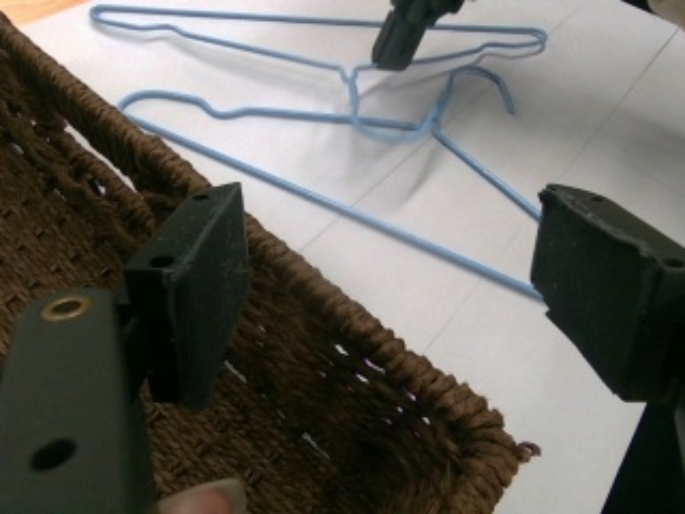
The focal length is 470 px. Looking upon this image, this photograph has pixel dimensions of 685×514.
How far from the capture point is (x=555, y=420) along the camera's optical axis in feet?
0.761

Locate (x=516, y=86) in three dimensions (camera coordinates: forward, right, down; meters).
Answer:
(0.385, 0.148, -0.144)

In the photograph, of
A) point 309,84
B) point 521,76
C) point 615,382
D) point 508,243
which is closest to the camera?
point 615,382

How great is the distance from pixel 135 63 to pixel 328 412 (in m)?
0.312

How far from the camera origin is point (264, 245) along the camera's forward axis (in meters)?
0.137

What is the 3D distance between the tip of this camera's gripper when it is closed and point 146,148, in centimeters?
9.6

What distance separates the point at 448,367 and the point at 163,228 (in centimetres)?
18.9

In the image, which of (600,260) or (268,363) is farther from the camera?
(268,363)

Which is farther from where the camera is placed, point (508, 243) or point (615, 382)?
point (508, 243)

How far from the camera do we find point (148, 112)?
1.073 ft

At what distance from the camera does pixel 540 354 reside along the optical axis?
0.828 feet

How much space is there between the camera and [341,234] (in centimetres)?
28.4

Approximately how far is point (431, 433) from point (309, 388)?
59 millimetres

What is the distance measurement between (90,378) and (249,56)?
0.359 meters

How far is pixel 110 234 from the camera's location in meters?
0.245

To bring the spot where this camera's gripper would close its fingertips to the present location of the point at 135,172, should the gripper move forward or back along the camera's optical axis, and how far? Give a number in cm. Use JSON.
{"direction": "forward", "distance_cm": 6.5}

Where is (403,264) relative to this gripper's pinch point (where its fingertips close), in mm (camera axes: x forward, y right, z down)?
(169, 27, 9)

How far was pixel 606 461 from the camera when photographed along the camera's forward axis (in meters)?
0.223

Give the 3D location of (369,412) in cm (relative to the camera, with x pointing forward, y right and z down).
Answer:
(14.4, 0.8, 4.8)

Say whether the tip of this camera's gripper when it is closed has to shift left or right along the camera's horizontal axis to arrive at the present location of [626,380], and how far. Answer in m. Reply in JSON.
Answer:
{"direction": "right", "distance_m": 0.042}

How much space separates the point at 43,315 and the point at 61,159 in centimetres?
18.9

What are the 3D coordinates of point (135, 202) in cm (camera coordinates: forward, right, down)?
(20.4, -8.9, -2.4)

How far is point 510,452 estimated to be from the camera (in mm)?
105

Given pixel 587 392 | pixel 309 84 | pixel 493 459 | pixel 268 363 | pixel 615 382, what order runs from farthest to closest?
1. pixel 309 84
2. pixel 587 392
3. pixel 268 363
4. pixel 493 459
5. pixel 615 382

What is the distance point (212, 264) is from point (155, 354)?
0.019 meters

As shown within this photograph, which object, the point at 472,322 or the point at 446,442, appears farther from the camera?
the point at 472,322

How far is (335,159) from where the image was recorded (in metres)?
0.318
